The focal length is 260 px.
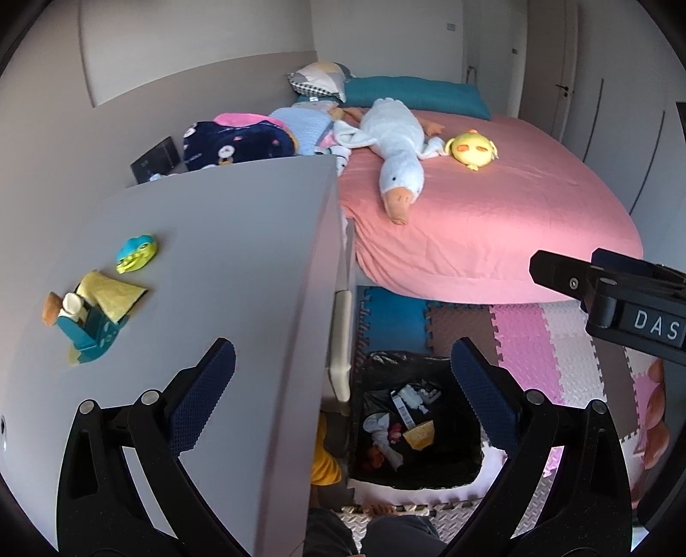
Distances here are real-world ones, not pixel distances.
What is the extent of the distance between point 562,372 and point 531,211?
2.189ft

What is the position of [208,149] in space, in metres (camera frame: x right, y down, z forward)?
(-0.337, -0.307, 0.537)

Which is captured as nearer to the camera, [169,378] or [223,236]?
[169,378]

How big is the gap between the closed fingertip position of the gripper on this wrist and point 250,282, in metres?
0.115

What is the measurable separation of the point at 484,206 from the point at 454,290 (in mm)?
343

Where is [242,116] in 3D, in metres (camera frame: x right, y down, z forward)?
(-0.286, -0.440, 0.605)

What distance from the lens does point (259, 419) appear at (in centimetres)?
13.7

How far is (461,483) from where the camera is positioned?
1.411 ft

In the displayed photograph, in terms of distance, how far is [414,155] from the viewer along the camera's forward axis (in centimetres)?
80.3

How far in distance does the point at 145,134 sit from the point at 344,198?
60.2 centimetres

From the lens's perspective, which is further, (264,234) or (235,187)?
(235,187)

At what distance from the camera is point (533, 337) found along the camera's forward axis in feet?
2.899

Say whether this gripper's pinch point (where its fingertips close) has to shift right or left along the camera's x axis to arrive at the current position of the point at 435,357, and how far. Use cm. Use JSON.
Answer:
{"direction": "right", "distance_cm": 25.0}

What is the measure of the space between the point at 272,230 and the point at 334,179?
13.3cm

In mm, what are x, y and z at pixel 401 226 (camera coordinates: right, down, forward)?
(167, -141, 771)

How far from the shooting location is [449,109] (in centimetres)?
146.6

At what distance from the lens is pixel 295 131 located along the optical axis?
798 millimetres

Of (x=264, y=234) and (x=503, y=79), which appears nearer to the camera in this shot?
(x=264, y=234)

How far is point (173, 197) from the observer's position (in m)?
0.334

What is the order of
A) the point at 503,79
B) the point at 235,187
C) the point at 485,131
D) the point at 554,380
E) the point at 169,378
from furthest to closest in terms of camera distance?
the point at 503,79, the point at 485,131, the point at 554,380, the point at 235,187, the point at 169,378

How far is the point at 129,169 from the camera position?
1.392 feet

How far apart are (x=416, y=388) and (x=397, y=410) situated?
0.097m

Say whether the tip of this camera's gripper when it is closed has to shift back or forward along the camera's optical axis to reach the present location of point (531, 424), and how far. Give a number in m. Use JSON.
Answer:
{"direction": "back", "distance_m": 0.080}

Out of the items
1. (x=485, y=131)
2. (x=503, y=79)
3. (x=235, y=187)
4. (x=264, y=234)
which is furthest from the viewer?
(x=503, y=79)

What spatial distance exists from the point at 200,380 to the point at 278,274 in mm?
144

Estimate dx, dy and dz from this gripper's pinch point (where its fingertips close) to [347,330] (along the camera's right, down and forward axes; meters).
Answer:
(0.004, 0.081, 0.399)

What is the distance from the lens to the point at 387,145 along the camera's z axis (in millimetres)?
857
